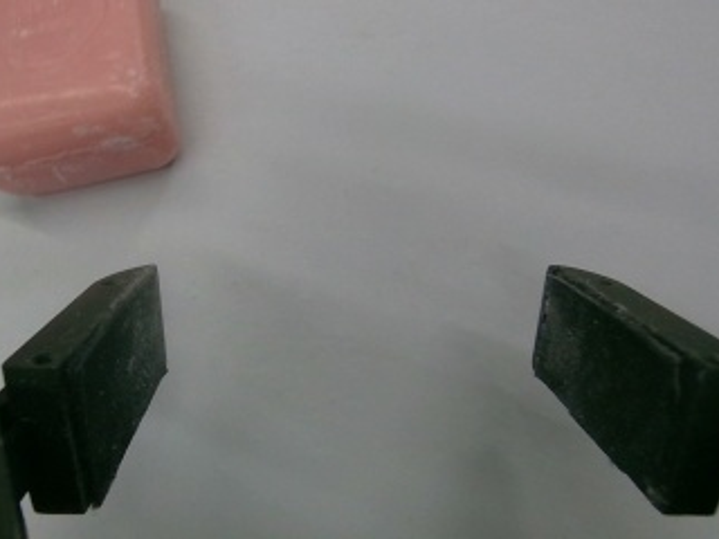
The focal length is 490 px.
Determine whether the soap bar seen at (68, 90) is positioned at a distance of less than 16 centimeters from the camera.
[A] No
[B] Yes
[B] Yes
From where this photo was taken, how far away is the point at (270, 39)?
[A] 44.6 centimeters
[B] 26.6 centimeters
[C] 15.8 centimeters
[C] 15.8 centimeters
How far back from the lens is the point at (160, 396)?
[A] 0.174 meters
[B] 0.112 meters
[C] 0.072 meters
[B] 0.112 meters
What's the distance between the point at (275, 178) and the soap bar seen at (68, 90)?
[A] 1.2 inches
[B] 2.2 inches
[B] 2.2 inches
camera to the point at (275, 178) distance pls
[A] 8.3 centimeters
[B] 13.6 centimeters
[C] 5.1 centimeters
[B] 13.6 centimeters
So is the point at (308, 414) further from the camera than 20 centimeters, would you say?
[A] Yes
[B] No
[B] No
